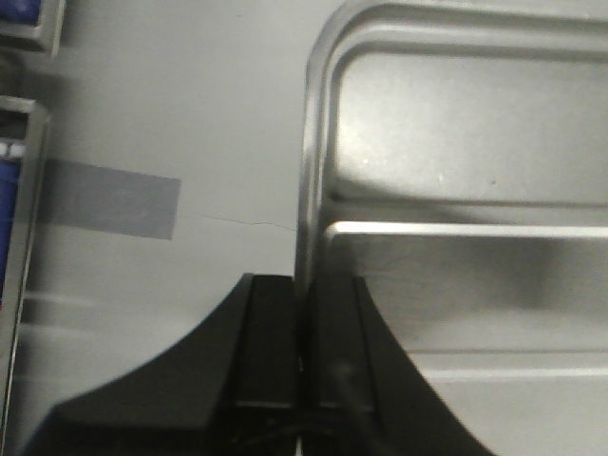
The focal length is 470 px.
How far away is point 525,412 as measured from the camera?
18.4cm

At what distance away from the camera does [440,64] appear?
0.140 m

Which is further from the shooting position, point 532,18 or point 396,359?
point 532,18

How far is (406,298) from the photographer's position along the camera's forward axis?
13.4 cm

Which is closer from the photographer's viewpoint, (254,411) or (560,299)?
(254,411)

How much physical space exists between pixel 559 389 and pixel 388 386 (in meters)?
0.143

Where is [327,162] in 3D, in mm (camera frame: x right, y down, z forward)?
(10, -13, 141)

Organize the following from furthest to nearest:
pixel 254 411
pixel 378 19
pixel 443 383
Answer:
1. pixel 443 383
2. pixel 378 19
3. pixel 254 411

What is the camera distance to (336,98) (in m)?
0.140

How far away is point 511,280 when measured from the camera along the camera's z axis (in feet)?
0.439

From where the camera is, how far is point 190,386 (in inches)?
2.53

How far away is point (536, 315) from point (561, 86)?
71mm

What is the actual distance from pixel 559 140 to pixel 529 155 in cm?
1.1

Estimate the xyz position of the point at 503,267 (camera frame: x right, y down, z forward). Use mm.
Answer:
(59, 17, 133)

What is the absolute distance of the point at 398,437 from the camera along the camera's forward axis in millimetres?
61

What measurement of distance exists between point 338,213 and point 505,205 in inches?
2.10

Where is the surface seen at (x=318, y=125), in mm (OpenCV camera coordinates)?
(7, -23, 132)

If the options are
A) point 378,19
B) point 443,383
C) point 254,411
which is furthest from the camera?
point 443,383

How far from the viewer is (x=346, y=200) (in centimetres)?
14.0

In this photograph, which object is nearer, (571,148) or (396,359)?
(396,359)

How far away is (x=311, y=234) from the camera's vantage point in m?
0.125

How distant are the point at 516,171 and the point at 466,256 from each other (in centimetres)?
3.8
